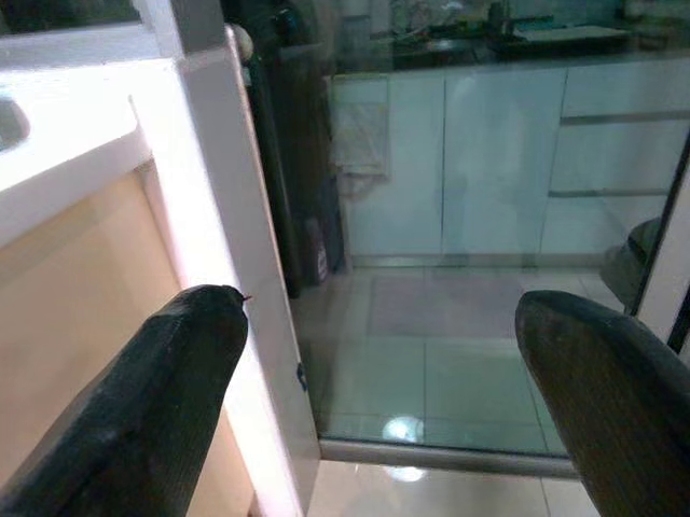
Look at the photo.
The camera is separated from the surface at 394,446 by 38.3 inches.
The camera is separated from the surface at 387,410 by 38.2 inches.
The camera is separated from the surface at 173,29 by 16.7 inches.
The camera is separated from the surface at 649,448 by 2.4 inches.
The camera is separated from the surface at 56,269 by 14.8 inches.
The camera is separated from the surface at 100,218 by 16.5 inches.
